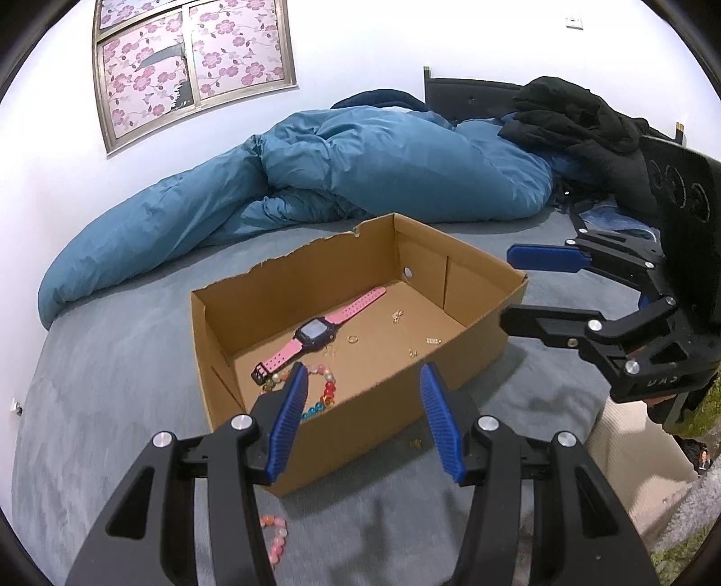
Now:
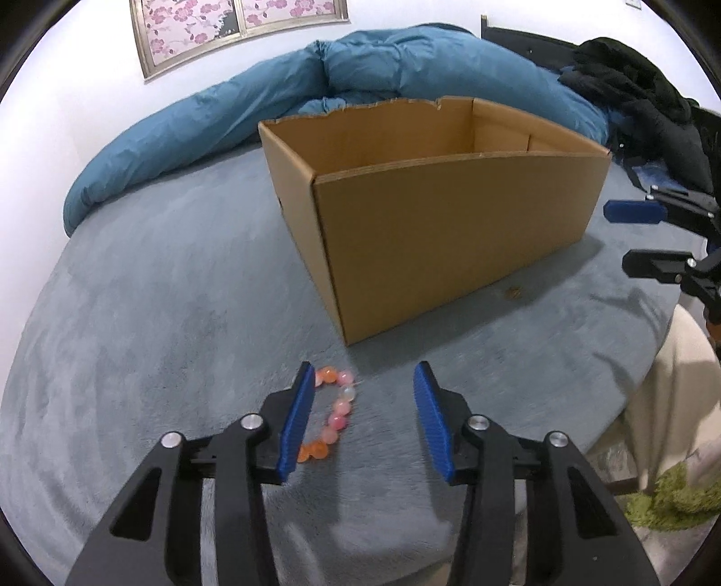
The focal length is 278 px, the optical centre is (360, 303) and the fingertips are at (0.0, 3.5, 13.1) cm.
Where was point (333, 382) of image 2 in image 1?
[271, 524]
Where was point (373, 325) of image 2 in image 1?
[300, 481]
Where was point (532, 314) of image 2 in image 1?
[427, 462]
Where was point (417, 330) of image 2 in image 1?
[329, 485]
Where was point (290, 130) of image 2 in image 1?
[216, 293]
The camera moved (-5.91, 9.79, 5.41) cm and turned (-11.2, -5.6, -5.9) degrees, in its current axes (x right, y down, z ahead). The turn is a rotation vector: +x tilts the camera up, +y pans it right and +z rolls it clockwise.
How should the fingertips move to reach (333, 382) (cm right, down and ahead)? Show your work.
In image 1: (271, 524)
Lens distortion: too large to triangulate
Depth by eye ~ 15.9 cm
Right of the camera ~ -1.6 cm
Down from the camera ~ 4.7 cm
Offset = (right, down, depth) - fingertips = (-1.6, 4.7, 15.9) - (0.0, 3.5, 13.1) = (-1.6, 1.2, 2.8) cm
Between the fingers? no
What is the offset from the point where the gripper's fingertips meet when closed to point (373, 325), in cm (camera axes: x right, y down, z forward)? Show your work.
In image 1: (300, 481)
Lens distortion: too large to triangulate
Depth by eye ~ 17.2 cm
Right of the camera = (x - centre x) * depth / focal length = (373 - 360) * 17.2 / 278 = 0.8 cm
Down from the camera = (y - centre y) * depth / focal length = (325 - 303) * 17.2 / 278 = 1.4 cm
Offset = (right, down, depth) - fingertips = (0.8, 1.4, 17.2) - (0.0, 3.5, 13.1) = (0.8, -2.1, 4.1) cm
Between the fingers? no
